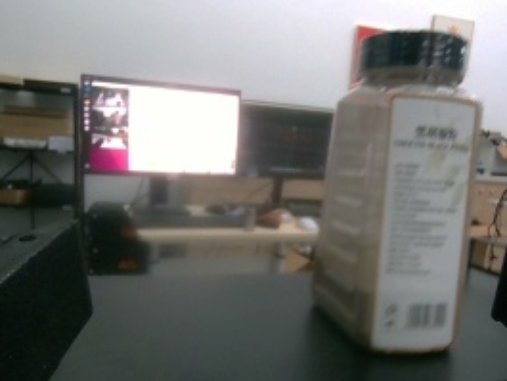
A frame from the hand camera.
The maximum extent of the jar is roughly 18.2 centimetres.
Measured across, the jar comes to 8.9 centimetres.
The jar sits 23.0 centimetres from the camera.
